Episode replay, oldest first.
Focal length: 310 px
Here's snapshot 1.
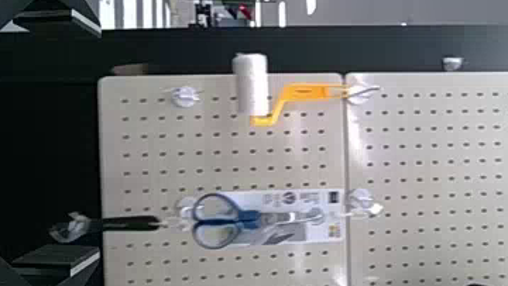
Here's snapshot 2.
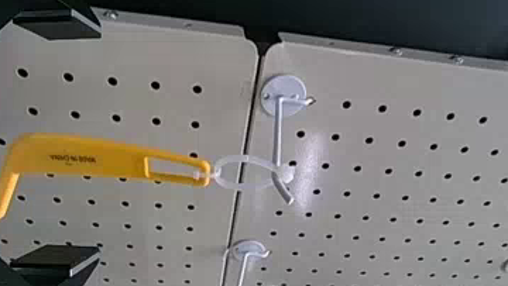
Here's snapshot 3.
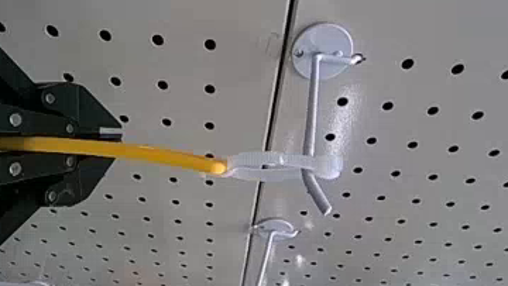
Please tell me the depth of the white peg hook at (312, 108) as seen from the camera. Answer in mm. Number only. 139
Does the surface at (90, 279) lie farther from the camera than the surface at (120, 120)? Yes
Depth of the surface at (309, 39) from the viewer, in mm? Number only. 163
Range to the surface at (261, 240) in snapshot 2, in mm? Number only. 310
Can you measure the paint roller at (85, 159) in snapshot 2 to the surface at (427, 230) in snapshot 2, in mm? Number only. 324
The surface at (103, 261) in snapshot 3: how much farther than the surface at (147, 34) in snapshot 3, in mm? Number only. 173
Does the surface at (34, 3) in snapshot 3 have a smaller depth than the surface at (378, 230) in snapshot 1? Yes
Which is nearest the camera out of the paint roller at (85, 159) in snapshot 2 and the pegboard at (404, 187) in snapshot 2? paint roller
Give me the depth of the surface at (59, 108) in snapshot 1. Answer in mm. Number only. 490
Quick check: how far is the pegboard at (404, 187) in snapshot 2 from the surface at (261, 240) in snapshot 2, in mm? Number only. 145
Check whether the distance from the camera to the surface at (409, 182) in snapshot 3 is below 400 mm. Yes
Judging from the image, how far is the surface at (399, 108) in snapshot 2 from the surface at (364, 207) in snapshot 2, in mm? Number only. 105
